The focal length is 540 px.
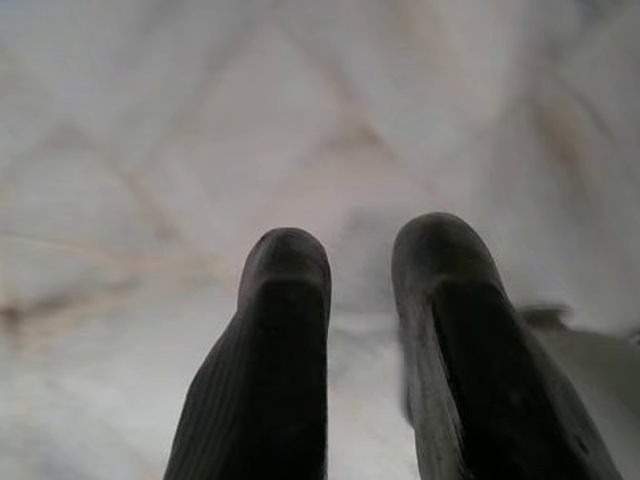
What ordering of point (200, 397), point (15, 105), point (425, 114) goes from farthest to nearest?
point (15, 105), point (425, 114), point (200, 397)

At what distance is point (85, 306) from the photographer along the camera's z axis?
25.74 inches

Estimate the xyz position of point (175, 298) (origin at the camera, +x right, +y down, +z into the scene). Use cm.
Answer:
(-17.2, 7.0, 64.6)

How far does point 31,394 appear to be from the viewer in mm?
662

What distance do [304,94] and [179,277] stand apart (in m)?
0.263

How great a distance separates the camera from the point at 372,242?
0.637 m

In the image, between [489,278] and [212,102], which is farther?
[212,102]

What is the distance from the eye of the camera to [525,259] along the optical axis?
2.072ft

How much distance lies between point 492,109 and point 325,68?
0.201 meters

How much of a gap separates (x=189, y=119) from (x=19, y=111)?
0.287 meters

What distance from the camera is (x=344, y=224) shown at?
637 millimetres

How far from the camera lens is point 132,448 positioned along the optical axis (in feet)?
2.146

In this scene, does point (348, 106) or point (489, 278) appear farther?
point (348, 106)

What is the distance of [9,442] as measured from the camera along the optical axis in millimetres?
665

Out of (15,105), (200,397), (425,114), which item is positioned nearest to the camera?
(200,397)

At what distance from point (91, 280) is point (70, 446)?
0.202m

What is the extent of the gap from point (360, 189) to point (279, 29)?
0.213 metres

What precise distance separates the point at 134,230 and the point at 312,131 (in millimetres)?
244

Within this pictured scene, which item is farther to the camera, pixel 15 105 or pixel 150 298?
pixel 15 105

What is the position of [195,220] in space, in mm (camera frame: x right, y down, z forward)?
(-148, -23, 642)

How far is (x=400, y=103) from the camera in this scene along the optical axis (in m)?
0.628

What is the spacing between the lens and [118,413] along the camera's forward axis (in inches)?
25.71

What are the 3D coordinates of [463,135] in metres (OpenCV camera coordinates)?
(0.169, -0.122, 0.627)
